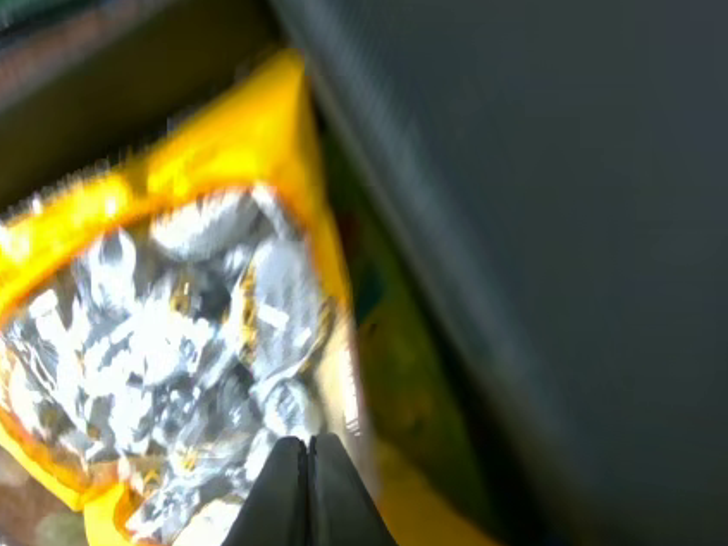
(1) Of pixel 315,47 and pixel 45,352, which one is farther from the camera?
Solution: pixel 45,352
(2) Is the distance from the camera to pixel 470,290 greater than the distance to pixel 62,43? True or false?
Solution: false
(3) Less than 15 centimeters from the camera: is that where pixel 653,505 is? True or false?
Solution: true
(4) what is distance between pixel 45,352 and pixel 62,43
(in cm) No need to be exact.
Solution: 11 centimeters
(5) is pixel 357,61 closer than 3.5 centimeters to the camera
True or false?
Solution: false
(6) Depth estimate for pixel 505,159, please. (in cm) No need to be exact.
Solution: 9 centimeters
